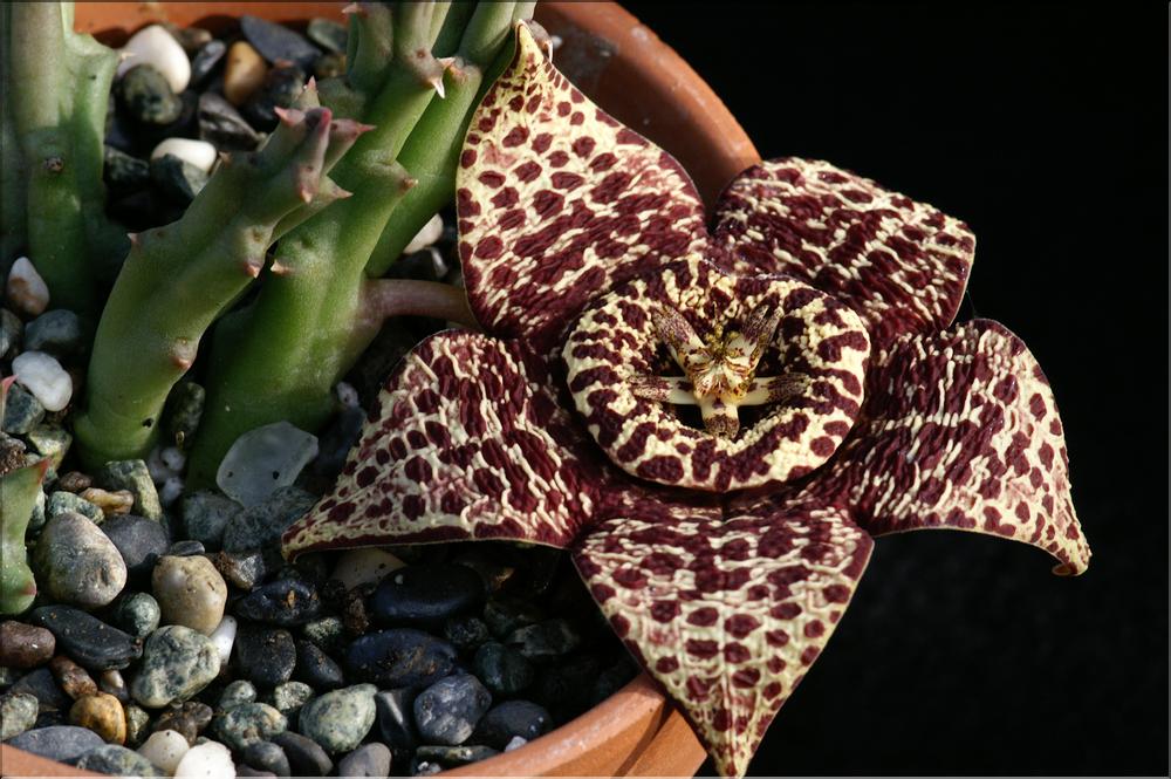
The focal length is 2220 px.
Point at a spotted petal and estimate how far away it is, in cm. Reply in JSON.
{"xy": [460, 456], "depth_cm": 18.1}
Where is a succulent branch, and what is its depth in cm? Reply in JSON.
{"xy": [199, 278], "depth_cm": 17.4}
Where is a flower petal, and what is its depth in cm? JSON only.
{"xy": [561, 203], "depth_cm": 19.4}
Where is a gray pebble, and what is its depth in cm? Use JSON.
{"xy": [77, 562], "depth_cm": 18.0}
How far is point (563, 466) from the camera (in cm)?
18.6
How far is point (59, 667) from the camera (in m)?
0.177
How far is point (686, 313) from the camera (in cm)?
19.5
